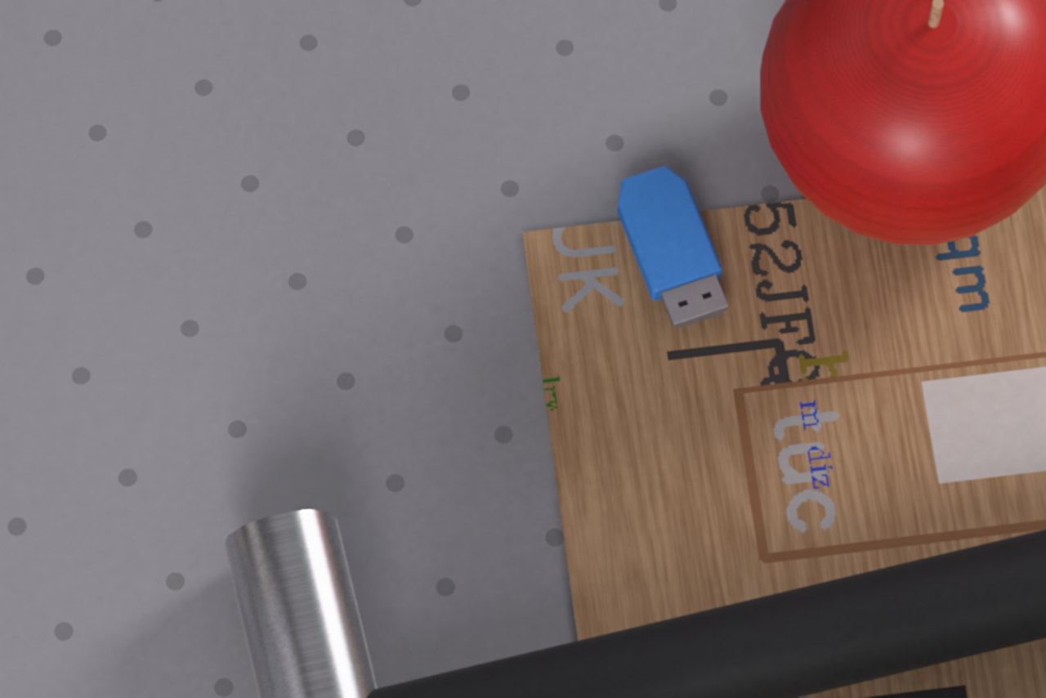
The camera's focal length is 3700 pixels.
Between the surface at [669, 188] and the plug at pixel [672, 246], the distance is 0.015 m.
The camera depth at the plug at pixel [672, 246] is 0.896 m.
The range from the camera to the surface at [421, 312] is 0.899 m.
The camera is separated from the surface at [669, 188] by 0.902 m.
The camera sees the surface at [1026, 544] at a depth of 0.854 m.
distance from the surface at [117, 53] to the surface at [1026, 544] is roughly 0.257 m
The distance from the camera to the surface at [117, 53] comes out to 0.923 m.
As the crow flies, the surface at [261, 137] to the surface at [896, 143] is 0.165 m.
